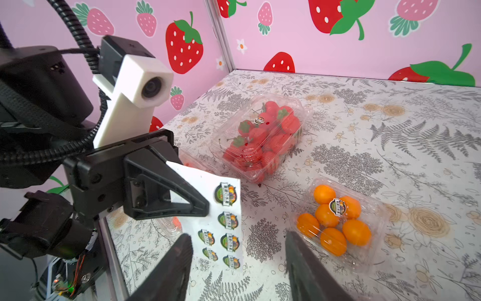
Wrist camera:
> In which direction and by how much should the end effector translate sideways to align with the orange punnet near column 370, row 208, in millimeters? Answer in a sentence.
I'd say 207 millimeters right.
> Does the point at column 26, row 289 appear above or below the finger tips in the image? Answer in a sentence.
The point at column 26, row 289 appears below the finger tips in the image.
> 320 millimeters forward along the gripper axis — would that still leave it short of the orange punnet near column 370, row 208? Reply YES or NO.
NO.
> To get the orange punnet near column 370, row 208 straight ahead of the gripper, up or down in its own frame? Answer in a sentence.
Go down.
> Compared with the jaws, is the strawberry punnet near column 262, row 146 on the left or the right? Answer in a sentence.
That's right.
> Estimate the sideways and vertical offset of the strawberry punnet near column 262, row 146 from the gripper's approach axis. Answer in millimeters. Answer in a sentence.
Move 48 millimeters right and 63 millimeters down.
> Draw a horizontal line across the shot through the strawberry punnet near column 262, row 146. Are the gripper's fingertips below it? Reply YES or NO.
YES.
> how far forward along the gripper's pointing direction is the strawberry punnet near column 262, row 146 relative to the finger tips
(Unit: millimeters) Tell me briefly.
246 millimeters or so.
